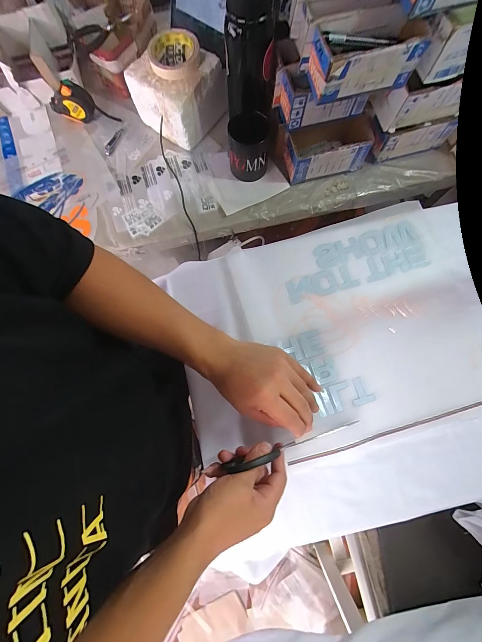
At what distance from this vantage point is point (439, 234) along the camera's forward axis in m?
0.45

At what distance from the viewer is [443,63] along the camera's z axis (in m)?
0.45

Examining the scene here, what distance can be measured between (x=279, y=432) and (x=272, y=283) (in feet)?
0.69

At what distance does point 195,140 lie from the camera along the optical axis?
24.62 inches

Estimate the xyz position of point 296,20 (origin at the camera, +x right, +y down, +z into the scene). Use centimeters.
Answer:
(8.6, -46.8, 44.5)

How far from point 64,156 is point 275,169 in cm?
46.9

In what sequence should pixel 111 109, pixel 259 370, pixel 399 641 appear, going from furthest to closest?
pixel 111 109 > pixel 399 641 > pixel 259 370

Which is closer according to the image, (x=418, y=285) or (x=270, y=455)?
(x=270, y=455)

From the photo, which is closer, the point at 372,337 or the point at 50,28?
the point at 372,337

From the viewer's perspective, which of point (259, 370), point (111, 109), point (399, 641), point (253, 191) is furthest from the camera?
point (111, 109)

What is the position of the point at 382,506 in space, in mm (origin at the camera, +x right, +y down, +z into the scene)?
(176, 230, 355)

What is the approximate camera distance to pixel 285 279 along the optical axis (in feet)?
1.42

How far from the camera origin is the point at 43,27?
0.61 meters

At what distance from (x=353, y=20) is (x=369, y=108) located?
17.7 centimetres

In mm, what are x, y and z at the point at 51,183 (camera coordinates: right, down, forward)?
(-414, -300, 624)

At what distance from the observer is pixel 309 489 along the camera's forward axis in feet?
1.21

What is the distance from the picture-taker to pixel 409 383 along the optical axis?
398mm

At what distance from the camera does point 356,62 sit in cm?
40.4

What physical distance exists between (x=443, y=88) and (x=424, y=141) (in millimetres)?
112

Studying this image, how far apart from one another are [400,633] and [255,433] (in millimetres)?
310

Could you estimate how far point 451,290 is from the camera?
422 millimetres

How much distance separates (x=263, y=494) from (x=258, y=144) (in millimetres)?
559

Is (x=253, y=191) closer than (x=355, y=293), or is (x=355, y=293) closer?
(x=355, y=293)
